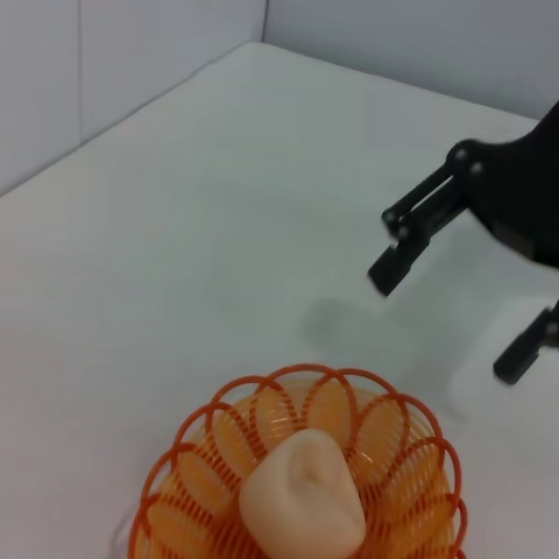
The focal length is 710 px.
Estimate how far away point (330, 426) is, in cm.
36.9
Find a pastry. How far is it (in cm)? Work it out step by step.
Position in the image: (302, 499)
Endpoints: (245, 524), (353, 483)
Size in pixels = sqrt((353 - 245)^2 + (524 - 483)^2) = 116 px
Actual size ≈ 4.9 cm
Depth = focal length * actual size / size in pixels = 710 * 4.9 / 116 = 30.0 cm
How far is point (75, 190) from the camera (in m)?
0.554
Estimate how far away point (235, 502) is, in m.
0.336
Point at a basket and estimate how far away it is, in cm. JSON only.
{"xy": [181, 467], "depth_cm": 32.1}
